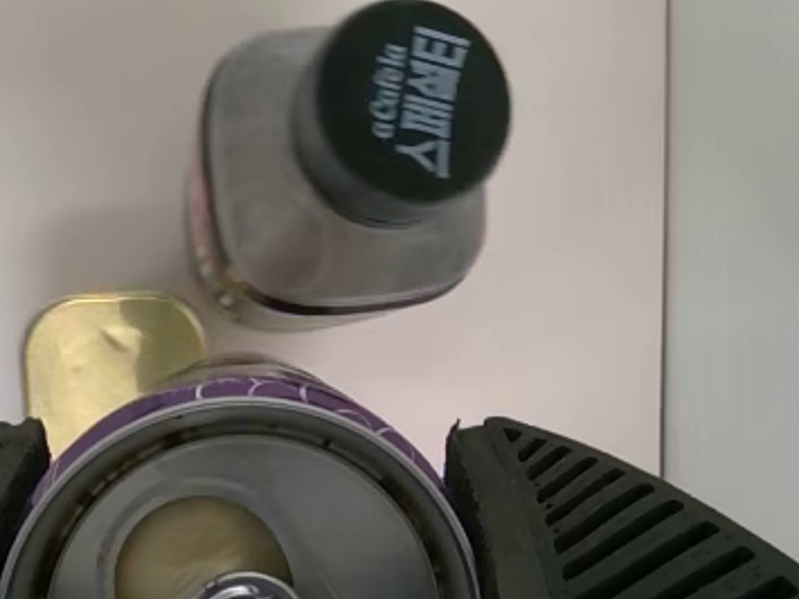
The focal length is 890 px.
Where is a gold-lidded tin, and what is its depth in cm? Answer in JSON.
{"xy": [100, 350], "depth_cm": 25.6}
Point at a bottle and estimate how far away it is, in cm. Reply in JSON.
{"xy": [349, 140], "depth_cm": 15.4}
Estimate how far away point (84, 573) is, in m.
0.098
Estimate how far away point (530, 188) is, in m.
0.338
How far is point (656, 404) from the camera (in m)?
0.349
